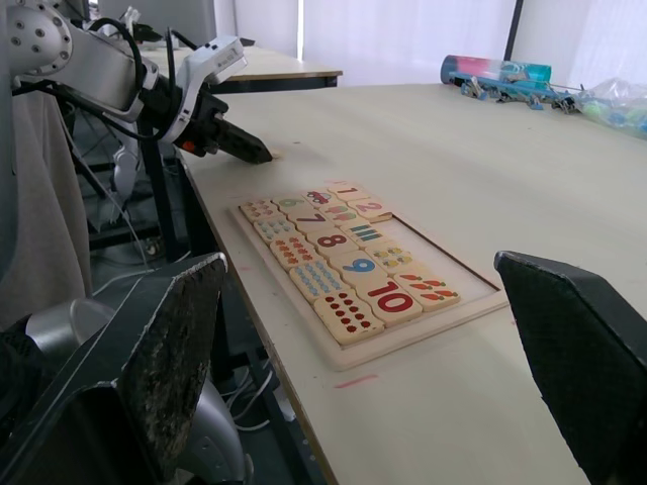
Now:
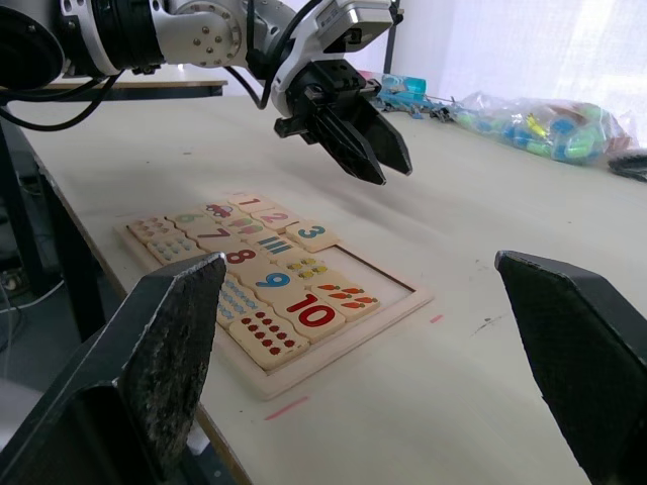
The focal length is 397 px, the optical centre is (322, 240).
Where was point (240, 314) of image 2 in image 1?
[324, 293]
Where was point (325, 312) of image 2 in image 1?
[403, 300]
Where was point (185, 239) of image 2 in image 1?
[286, 222]
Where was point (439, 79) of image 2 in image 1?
[570, 64]
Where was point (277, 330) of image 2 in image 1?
[356, 311]
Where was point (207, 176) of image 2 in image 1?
[312, 164]
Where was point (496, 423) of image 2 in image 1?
hidden
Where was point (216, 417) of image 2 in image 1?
[294, 377]
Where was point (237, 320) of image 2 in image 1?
[321, 298]
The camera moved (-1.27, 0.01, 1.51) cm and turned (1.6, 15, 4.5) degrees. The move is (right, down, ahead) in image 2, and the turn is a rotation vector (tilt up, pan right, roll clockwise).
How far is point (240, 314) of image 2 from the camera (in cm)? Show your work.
Match in image 1: (324, 293)
Lens distortion: small
Without the rotation = (324, 293) rotated by (-1.6, -15, -4.5) degrees = (223, 310)
Disparity in x = 223 - 240 = -17 px
Pixels from centre = 223 - 322 = -99 px
Depth = (focal length * move right - pixels from centre * move ahead) / disparity = (397 * (-1.27) - (-99) * 1.51) / (-17) = (-504.19 - (-149.49)) / (-17) = -354.7 / (-17) = 20.9 cm
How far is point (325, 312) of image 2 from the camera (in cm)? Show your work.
Match in image 1: (403, 300)
Lens distortion: small
Without the rotation = (403, 300) rotated by (-1.6, -15, -4.5) degrees = (303, 308)
Disparity in x = 303 - 325 = -22 px
Pixels from centre = 303 - 322 = -19 px
Depth = (focal length * move right - pixels from centre * move ahead) / disparity = (397 * (-1.27) - (-19) * 1.51) / (-22) = (-504.19 - (-28.69)) / (-22) = -475.5 / (-22) = 21.6 cm
